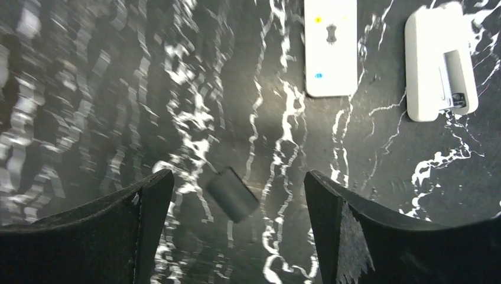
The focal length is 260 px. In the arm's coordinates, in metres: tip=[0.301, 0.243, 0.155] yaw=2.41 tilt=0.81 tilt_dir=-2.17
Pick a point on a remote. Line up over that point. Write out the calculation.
Remote: pixel (331, 50)
Spot straight below the gripper: (259, 151)
Offset right in the image ≈ 0.073 m
Offset up in the image ≈ 0.102 m
Image right, in the arm's axes = (cos(yaw), sin(yaw)) = (cos(2.41), sin(2.41)) = (-0.744, 0.668)
Image up, in the arm's axes = (-sin(yaw), cos(yaw)) = (-0.668, -0.744)
Move = offset right × image right + offset up × image up = 0.073 × (-0.744, 0.668) + 0.102 × (-0.668, -0.744) = (-0.122, -0.027) m
New position = tip + move = (0.301, 0.243) + (-0.122, -0.027) = (0.179, 0.216) m
Distance to move = √((-0.122)² + (-0.027)²) = 0.125 m
Lined up to begin with (within 0.02 m)? 0.125 ≥ 0.02, so no
